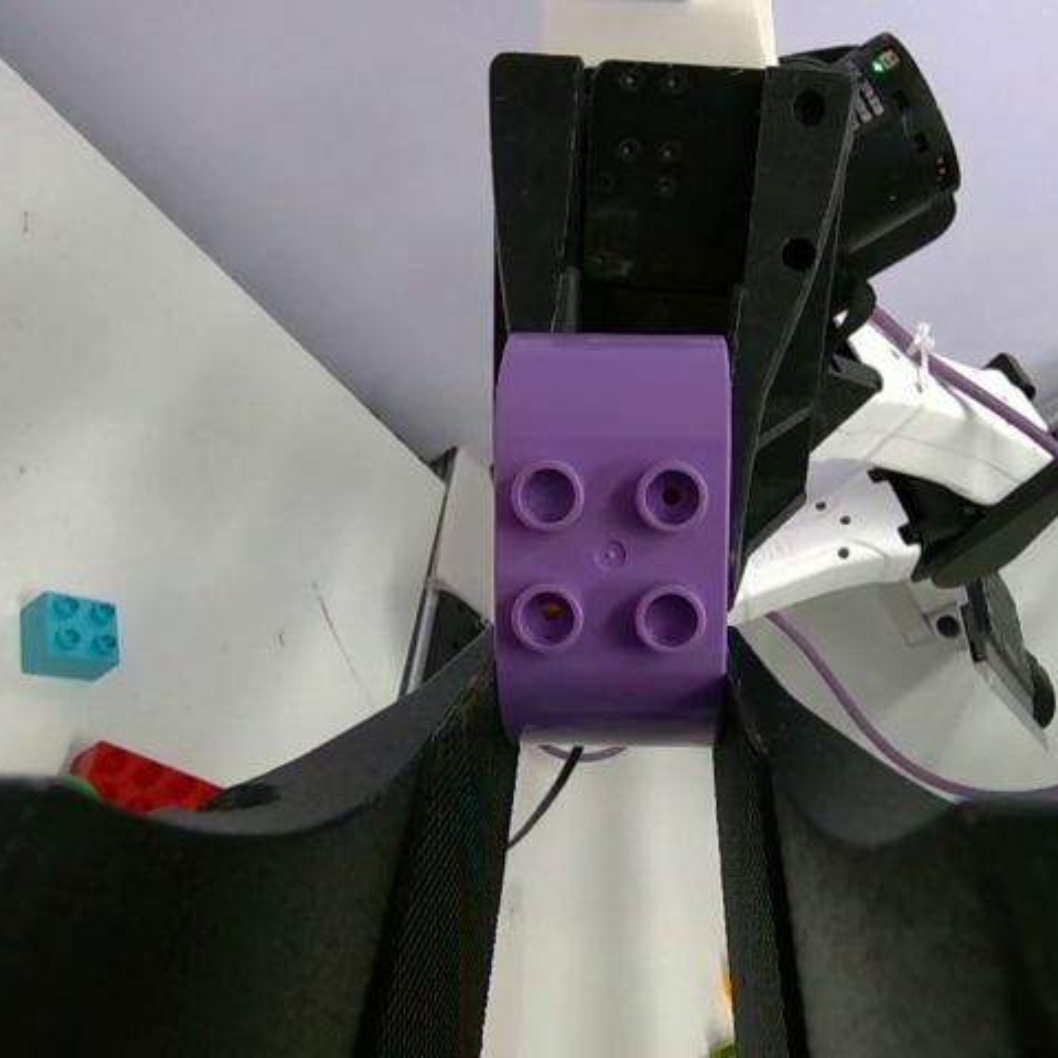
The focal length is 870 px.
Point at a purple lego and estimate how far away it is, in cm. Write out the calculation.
Location: (613, 435)
Opposite edges: (612, 338), (612, 741)
Apparent span = 741 - 338 = 403 px
True span ≈ 5.6 cm
Distance from the camera = focal length * true span / apparent span = 870 * 5.6 / 403 = 12.1 cm
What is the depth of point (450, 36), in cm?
59.2
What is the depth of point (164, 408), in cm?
51.6
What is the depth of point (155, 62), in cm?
58.5
